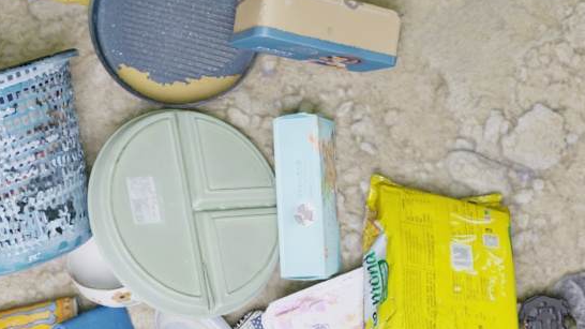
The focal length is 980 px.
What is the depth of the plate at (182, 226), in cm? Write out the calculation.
Opposite edges: (182, 110), (182, 316)
Real span ~ 21.6 cm
Span in the image = 316 - 110 = 206 px
Depth = focal length * real span / span in the image = 980 * 21.6 / 206 = 102.8 cm
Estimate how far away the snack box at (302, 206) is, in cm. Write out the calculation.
Opposite edges: (303, 112), (312, 280)
Real span ~ 18.1 cm
Span in the image = sqrt((312 - 303)**2 + (280 - 112)**2) = 168 px
Depth = focal length * real span / span in the image = 980 * 18.1 / 168 = 105.6 cm
